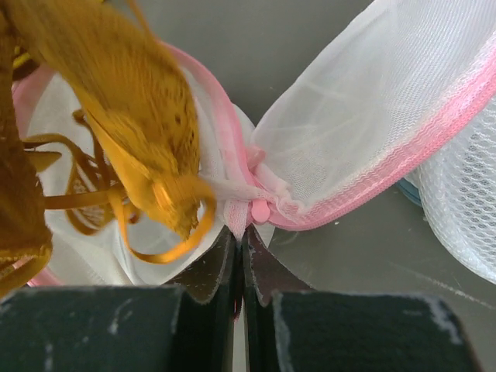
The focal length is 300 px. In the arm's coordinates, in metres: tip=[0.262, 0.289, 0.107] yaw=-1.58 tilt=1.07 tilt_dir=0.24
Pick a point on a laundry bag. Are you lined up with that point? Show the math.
Laundry bag: pixel (311, 145)
Going straight down, the gripper lands at: (290, 231)
Gap right in the image: about 0.028 m
Gap up in the image: about 0.051 m
Image right, in the arm's axes = (cos(yaw), sin(yaw)) = (cos(-1.58), sin(-1.58)) = (-0.009, -1.000)
Image up, in the arm's axes = (-sin(yaw), cos(yaw)) = (1.000, -0.009)
Move = gap right * image right + gap up * image up = 0.028 * (-0.009, -1.000) + 0.051 * (1.000, -0.009) = (0.051, -0.028) m
Goal = tip + move = (0.262, 0.289) + (0.051, -0.028) = (0.313, 0.261) m
Distance to move = sqrt(0.051^2 + (-0.028)^2) = 0.058 m
Lined up (within 0.02 m)? 0.058 >= 0.02, so no
